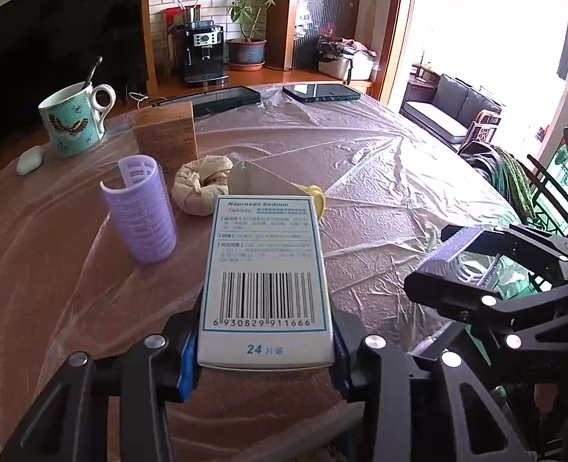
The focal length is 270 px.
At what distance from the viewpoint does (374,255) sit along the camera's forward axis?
203mm

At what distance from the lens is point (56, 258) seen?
160 mm

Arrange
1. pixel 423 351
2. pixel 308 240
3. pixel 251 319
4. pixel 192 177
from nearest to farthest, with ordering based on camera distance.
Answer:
pixel 251 319
pixel 308 240
pixel 423 351
pixel 192 177

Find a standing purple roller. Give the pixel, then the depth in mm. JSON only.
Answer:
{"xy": [141, 211], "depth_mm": 140}

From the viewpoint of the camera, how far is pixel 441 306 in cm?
10.6

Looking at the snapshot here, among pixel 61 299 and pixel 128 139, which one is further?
pixel 128 139

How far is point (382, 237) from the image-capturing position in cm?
21.6

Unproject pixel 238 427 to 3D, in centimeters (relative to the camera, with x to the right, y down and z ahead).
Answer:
(-2.2, 10.6, 11.2)

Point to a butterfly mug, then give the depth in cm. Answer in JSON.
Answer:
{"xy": [72, 121], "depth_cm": 22.6}

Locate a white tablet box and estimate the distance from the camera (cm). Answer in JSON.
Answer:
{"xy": [264, 284], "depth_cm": 9.3}

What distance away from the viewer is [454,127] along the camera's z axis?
1850 mm

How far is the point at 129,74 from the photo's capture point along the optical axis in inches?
38.64

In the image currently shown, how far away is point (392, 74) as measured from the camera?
145.1cm

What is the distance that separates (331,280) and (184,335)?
124 millimetres

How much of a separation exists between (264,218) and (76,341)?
150mm

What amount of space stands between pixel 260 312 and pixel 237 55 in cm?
163.9

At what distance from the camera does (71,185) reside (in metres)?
0.218

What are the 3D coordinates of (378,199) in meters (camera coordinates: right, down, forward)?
(0.094, -0.031, 0.250)

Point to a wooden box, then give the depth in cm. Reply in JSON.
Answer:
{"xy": [167, 133], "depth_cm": 21.4}

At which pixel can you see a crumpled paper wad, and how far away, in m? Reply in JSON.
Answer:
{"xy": [201, 183], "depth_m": 0.210}

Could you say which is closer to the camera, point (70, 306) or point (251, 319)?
point (251, 319)
